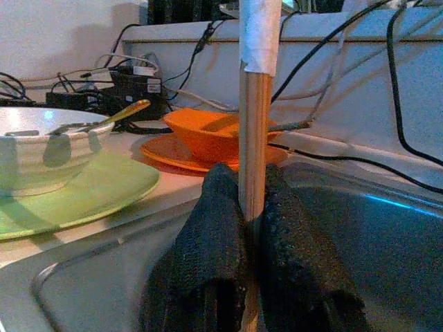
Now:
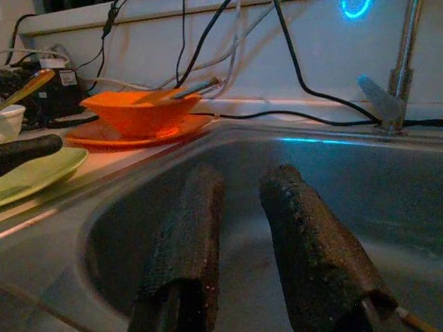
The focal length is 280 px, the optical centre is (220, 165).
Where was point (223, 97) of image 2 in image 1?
[302, 131]
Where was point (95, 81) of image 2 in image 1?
[177, 92]
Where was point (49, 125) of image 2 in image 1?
[129, 129]
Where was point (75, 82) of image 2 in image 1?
[159, 90]
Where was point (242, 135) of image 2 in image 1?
[318, 180]
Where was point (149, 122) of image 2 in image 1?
[224, 150]
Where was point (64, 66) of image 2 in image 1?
[152, 74]
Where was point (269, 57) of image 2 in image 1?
[363, 100]
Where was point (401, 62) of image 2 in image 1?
out of view
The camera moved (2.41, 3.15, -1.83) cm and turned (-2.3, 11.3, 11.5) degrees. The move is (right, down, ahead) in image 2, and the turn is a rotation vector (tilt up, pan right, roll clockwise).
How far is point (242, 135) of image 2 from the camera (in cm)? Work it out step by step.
Match in image 1: (318, 180)
Lens distortion: small
With the camera's turn undone = (318, 180) rotated by (2.3, -11.3, -11.5) degrees = (259, 155)
Parallax in y = 155 − 135 = 20 px
Pixels from centre = 155 − 165 = -10 px
Depth = (focal length × move down − pixels from centre × move ahead) ÷ parallax = (280 × 3.15 − (-10) × (-1.83)) ÷ 20 = (882 − 18.3) ÷ 20 = 863.7 ÷ 20 = 43.2 cm
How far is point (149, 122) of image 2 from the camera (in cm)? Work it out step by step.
Match in image 1: (224, 150)
Lens distortion: small
With the camera's turn undone = (224, 150) rotated by (2.3, -11.3, -11.5) degrees = (164, 143)
Parallax in y = 143 − 122 = 21 px
Pixels from centre = 143 − 165 = -22 px
Depth = (focal length × move down − pixels from centre × move ahead) ÷ parallax = (280 × 3.15 − (-22) × (-1.83)) ÷ 21 = (882 − 40.26) ÷ 21 = 841.74 ÷ 21 = 40.1 cm
